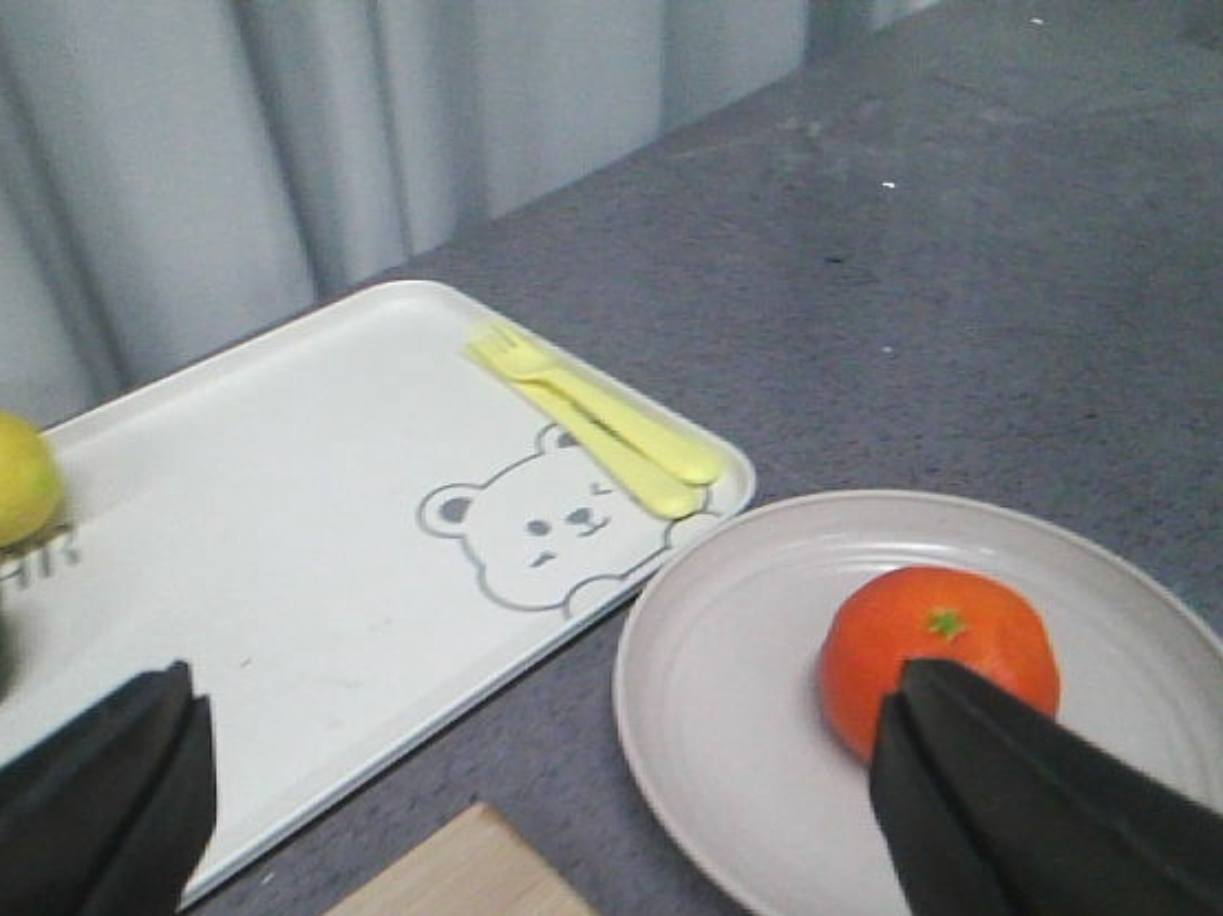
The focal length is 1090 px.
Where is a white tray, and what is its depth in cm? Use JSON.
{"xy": [307, 513], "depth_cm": 47.7}
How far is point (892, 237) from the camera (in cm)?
64.6
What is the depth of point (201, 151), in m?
0.542
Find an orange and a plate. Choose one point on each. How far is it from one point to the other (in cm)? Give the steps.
Orange: at (921, 612), depth ≈ 34.2 cm
Plate: at (740, 767), depth ≈ 36.5 cm
Offset in the image plane ≈ 7.5 cm
Depth offset = 36.5 − 34.2 = 2.3 cm
Straight-line distance = √(offset in the image plane² + depth offset²) = √(7.5² + 2.3²) = 7.8 cm
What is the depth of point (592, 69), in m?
0.701
